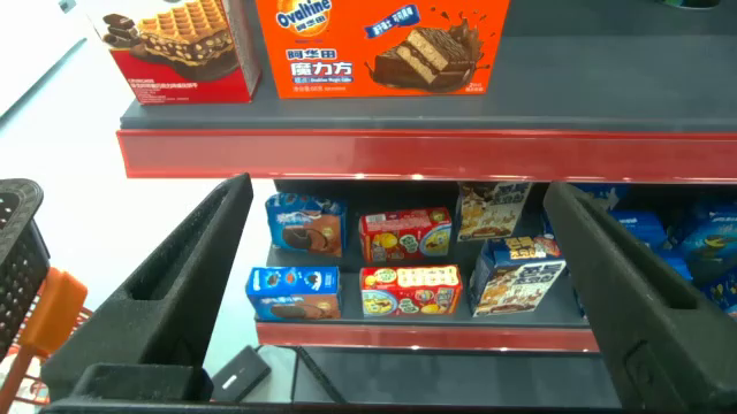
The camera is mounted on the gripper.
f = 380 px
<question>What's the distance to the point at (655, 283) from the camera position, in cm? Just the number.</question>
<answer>8.5</answer>
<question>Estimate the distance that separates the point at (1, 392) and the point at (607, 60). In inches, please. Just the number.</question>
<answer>22.0</answer>
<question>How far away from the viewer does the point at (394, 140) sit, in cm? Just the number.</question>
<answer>26.8</answer>
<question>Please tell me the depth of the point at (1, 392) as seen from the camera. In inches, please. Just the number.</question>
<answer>10.9</answer>
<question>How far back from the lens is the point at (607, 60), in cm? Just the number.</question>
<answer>32.9</answer>
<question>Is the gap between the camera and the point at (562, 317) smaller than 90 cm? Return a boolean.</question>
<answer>True</answer>
